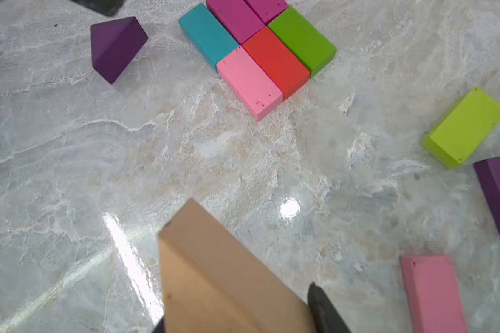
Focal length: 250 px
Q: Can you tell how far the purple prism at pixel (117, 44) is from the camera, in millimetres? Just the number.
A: 230
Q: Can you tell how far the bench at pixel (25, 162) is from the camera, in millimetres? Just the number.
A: 232
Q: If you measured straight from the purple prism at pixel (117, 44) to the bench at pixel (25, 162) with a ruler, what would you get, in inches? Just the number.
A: 5.2
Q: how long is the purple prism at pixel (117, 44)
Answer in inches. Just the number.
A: 2.2
